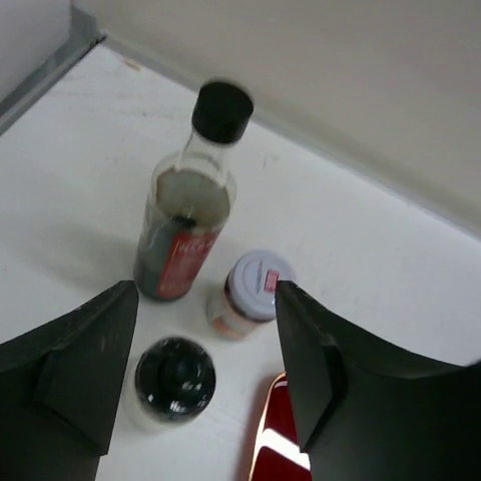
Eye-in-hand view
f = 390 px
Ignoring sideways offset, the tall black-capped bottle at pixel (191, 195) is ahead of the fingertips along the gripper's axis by 109 millimetres.
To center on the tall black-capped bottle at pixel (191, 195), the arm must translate left.
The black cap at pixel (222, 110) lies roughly 105 millimetres from the fingertips.
